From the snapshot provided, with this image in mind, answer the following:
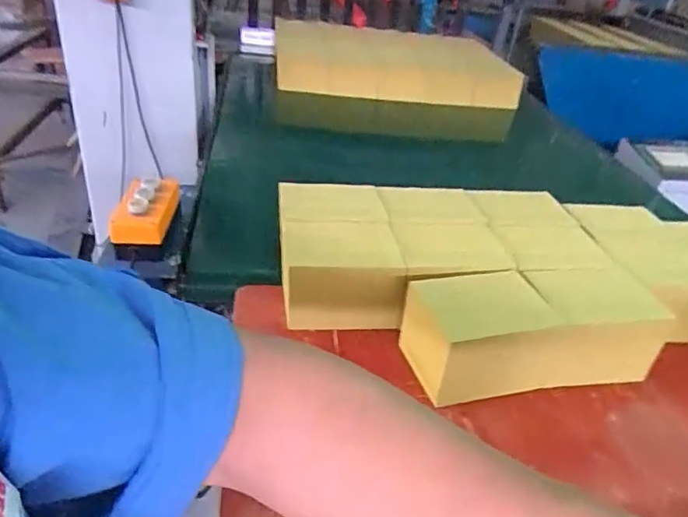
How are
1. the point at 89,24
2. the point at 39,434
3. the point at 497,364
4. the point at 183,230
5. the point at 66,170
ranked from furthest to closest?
the point at 66,170, the point at 89,24, the point at 183,230, the point at 497,364, the point at 39,434

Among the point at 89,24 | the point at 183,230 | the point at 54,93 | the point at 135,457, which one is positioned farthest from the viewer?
the point at 54,93

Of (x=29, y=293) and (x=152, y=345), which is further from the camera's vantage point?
(x=152, y=345)

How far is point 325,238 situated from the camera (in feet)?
2.47

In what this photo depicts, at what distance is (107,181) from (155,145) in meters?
0.15

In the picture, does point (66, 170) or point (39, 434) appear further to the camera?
point (66, 170)

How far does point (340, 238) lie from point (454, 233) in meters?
0.18

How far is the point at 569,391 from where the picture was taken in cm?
69.9

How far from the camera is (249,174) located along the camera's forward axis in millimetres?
933

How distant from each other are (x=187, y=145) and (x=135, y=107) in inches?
5.37

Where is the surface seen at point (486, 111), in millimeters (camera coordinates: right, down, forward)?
(506, -520, 1858)

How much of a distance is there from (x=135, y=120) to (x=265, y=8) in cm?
140.2

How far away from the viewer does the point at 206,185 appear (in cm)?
100.8

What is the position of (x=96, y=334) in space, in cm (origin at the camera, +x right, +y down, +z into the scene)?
(-10.6, 3.2, 22.3)

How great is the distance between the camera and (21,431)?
197 mm

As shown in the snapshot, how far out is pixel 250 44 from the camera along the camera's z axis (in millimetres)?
1706

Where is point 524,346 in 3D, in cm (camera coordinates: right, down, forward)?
(20.8, 10.1, 60.5)

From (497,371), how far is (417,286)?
5.68 inches

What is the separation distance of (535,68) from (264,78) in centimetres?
123.2

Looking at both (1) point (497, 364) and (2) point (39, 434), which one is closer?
(2) point (39, 434)

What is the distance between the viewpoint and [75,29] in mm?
1097

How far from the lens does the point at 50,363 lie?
0.20 m

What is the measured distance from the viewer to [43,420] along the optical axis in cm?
20.2
